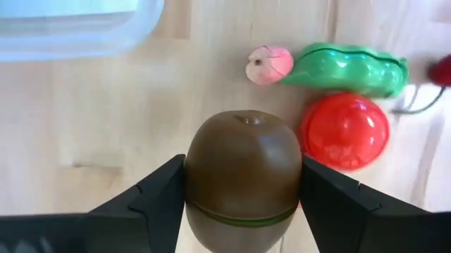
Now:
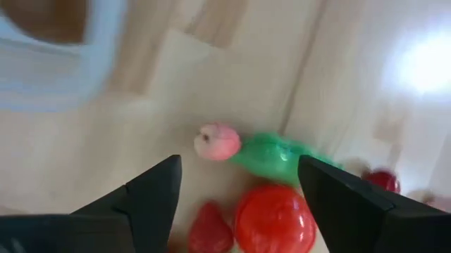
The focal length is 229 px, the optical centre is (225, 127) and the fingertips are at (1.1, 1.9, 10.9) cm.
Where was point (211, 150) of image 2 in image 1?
[265, 72]
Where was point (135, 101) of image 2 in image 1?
[180, 46]
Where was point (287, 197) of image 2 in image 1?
[350, 102]
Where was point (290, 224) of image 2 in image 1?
[359, 128]
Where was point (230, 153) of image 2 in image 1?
[285, 70]
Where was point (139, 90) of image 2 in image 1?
[182, 35]
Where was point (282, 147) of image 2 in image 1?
[336, 54]
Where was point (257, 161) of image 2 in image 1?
[313, 73]
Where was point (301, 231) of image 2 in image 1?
[372, 132]
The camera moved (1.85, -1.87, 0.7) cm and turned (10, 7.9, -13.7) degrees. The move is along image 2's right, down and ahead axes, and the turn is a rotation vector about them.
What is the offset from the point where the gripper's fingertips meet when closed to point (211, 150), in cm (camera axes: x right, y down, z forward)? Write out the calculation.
Same point in image 1: (265, 72)
Lens distortion: small
With the camera's turn undone = (265, 72) rotated by (-10, -7.9, 13.7) degrees = (239, 120)
Shift in y = 120 - 150 = -30 px
Pixels from centre = 120 - 127 = -7 px
Depth = (focal length * move down - pixels from centre * move ahead) / shift = (229 * (-1.87) - (-7) * 0.7) / (-30) = (-428.23 - (-4.9)) / (-30) = -423.33 / (-30) = 14.1 cm
Right of the camera = (x - centre x) * depth / focal length = (211 - 225) * 14.1 / 229 = -0.9 cm
Down from the camera = (y - centre y) * depth / focal length = (150 - 127) * 14.1 / 229 = 1.4 cm
From the fingertips = (right, down, depth) - fingertips = (-0.9, 1.4, 14.1) - (1.1, 1.9, 10.9) = (-2.0, -0.5, 3.2) cm
If I closed now, would that point be between the fingertips? no
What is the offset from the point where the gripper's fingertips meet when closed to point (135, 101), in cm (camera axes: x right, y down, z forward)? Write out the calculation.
Same point in image 1: (180, 46)
Lens distortion: small
With the camera's turn undone = (180, 46) rotated by (-10, -7.9, 13.7) degrees = (165, 75)
Shift in x = 165 - 135 = 30 px
Pixels from centre = 165 - 225 = -60 px
Depth = (focal length * move right - pixels from centre * move ahead) / shift = (229 * 1.85 - (-60) * 0.7) / 30 = (423.65 - (-42)) / 30 = 465.65 / 30 = 15.5 cm
Right of the camera = (x - centre x) * depth / focal length = (135 - 225) * 15.5 / 229 = -6.1 cm
Down from the camera = (y - centre y) * depth / focal length = (101 - 127) * 15.5 / 229 = -1.8 cm
From the fingertips = (right, down, depth) - fingertips = (-6.1, -1.8, 15.5) - (1.1, 1.9, 10.9) = (-7.2, -3.7, 4.6) cm
If I closed now, would that point be between the fingertips? no
